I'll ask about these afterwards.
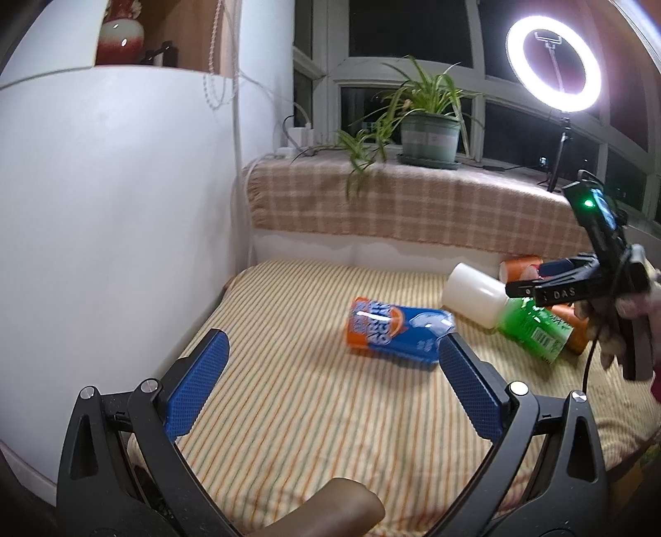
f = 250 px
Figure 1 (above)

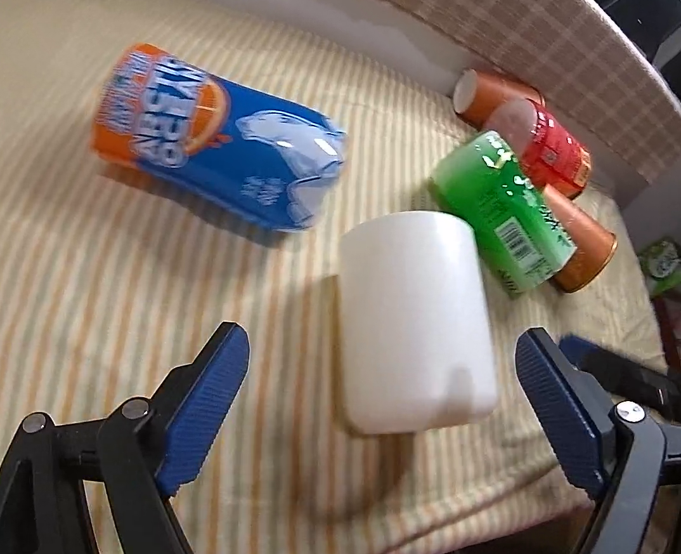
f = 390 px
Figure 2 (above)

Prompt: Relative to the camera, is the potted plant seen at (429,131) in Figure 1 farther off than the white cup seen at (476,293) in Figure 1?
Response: Yes.

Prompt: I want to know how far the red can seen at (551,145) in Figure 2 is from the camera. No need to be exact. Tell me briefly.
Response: Roughly 29 cm from the viewpoint.

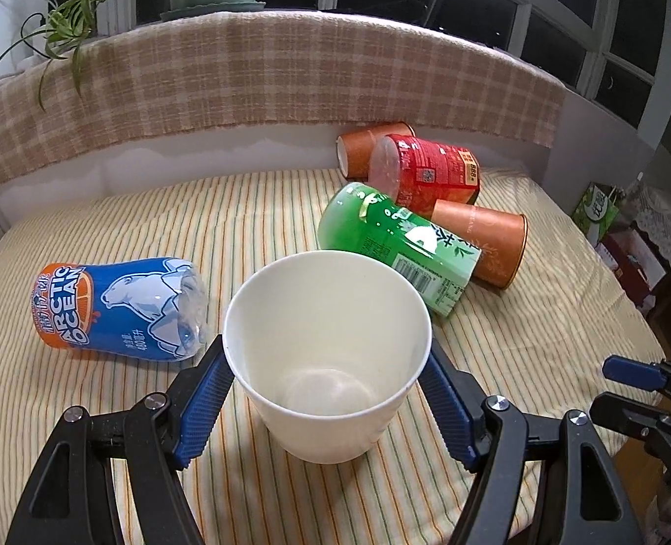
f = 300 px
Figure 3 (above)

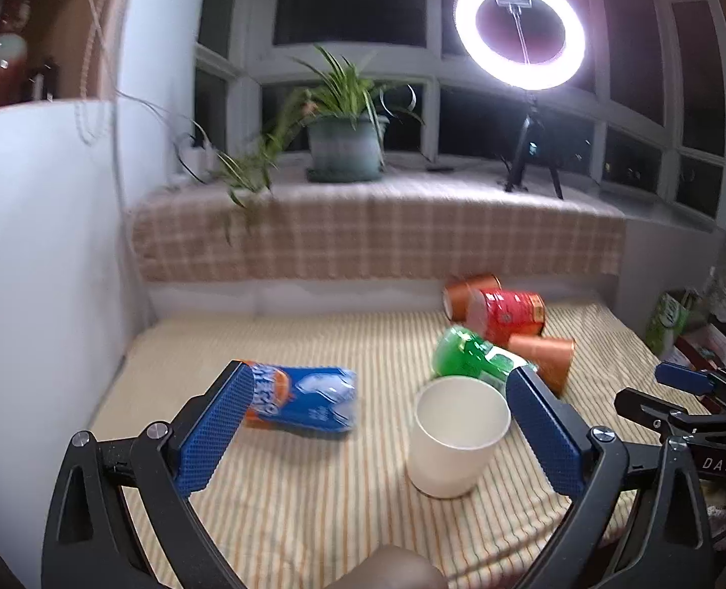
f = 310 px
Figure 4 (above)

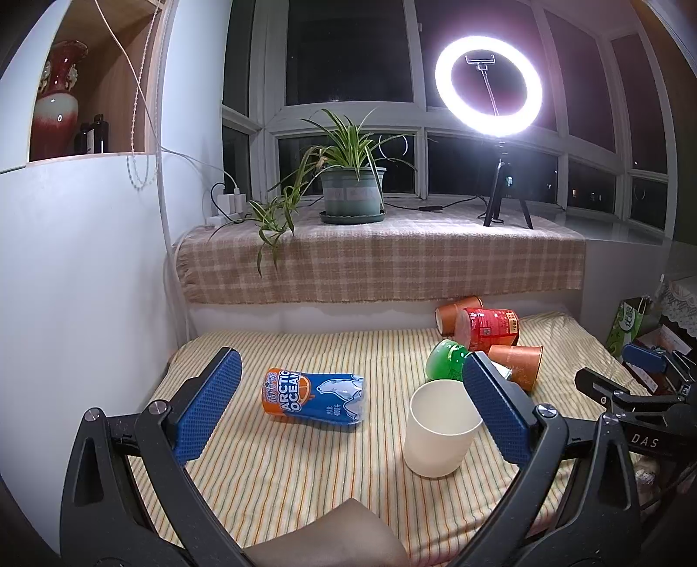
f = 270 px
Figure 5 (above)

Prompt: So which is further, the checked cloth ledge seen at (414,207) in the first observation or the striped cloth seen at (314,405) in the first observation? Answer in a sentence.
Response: The checked cloth ledge is further.

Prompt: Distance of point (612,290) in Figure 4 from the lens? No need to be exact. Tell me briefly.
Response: Estimated at 55 cm.

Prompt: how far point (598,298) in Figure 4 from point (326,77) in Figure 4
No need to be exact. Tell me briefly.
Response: Somewhere around 71 cm.

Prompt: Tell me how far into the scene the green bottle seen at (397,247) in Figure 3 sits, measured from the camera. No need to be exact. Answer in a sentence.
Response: It's about 21 cm away.

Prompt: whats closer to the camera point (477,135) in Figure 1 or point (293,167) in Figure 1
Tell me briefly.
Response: Point (293,167) in Figure 1.

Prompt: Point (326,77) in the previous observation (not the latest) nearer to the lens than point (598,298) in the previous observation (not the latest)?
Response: Yes.

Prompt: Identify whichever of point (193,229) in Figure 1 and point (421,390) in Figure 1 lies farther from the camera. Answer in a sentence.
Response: Point (193,229) in Figure 1 is deeper.

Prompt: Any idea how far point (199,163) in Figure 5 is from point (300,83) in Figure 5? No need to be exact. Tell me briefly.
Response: approx 75 cm

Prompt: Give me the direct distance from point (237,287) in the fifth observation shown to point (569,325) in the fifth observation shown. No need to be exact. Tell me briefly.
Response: Around 72 cm, point to point.

